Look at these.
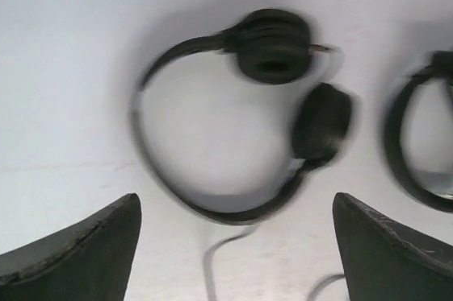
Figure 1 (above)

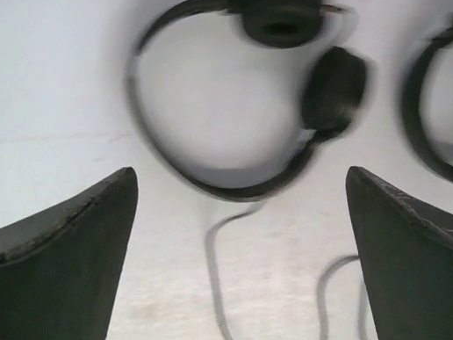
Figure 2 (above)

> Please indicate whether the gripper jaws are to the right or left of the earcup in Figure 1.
left
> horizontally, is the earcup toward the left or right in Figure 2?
right
